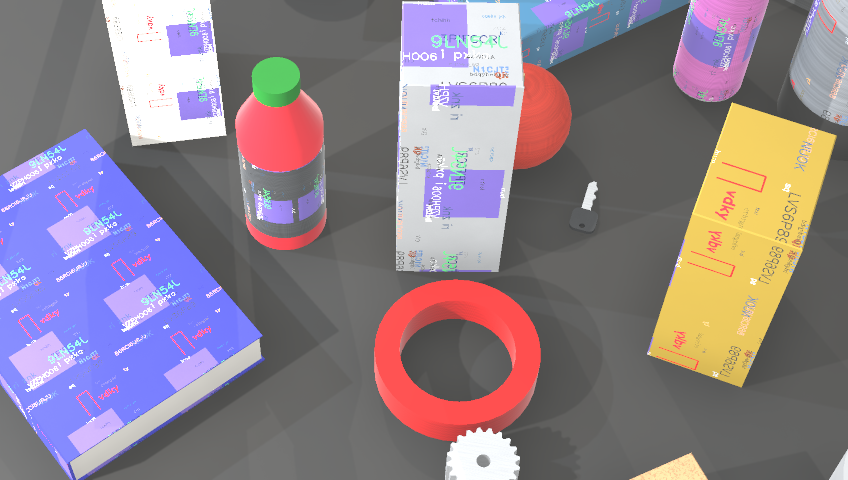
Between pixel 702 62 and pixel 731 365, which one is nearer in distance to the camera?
pixel 731 365

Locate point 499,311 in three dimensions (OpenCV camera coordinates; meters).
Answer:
(0.050, 0.047, 0.989)

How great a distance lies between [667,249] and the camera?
1.050 m

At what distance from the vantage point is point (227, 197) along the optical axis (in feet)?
3.485

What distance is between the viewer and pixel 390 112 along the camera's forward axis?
43.72 inches

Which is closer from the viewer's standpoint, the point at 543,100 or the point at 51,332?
the point at 51,332

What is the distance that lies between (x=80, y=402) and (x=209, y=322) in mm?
96

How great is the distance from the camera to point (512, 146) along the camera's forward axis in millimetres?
915

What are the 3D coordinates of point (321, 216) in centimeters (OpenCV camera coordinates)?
(-7.1, -1.6, 103.3)

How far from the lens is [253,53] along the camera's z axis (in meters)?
1.138

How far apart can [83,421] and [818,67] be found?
55.4cm

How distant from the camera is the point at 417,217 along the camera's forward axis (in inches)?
38.49

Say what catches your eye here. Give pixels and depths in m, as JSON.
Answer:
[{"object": "box", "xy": [456, 133], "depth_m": 0.904}, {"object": "key", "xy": [585, 213], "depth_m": 1.062}]

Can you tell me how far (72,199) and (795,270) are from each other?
50.4cm

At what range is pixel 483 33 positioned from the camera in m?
0.890

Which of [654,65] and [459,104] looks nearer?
[459,104]

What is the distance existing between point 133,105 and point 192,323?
0.177 m

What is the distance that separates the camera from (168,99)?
104.8cm
